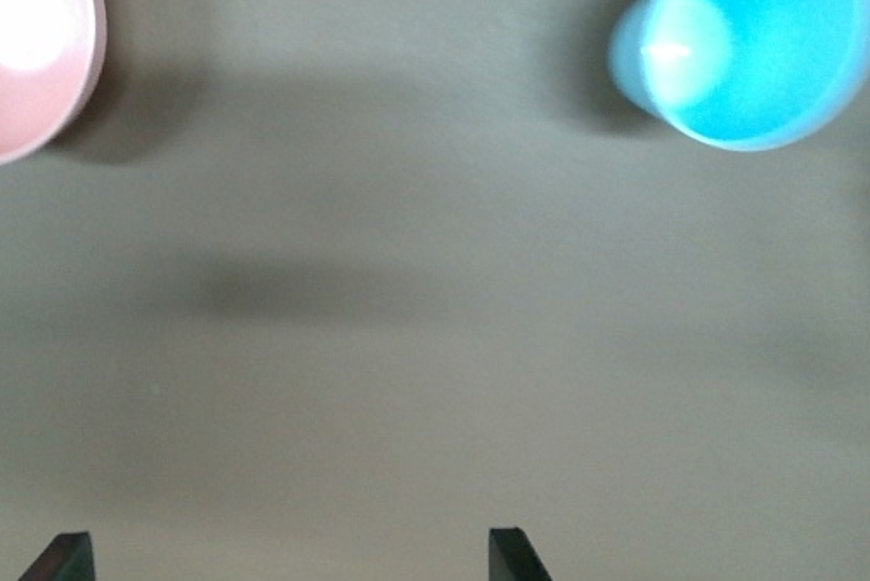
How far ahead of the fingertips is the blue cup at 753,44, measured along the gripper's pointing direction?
15 centimeters
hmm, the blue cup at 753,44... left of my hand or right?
right
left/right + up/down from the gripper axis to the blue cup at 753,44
20 centimeters right; 15 centimeters up
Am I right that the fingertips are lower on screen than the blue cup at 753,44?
yes
